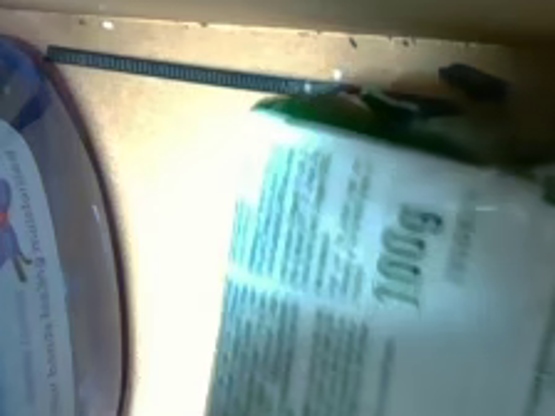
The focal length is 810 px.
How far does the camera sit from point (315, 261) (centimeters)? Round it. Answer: ~9 centimeters.
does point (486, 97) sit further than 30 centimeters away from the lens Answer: Nope.
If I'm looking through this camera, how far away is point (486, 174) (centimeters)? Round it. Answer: ~8 centimeters.
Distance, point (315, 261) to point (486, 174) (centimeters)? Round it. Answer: ~2 centimeters.
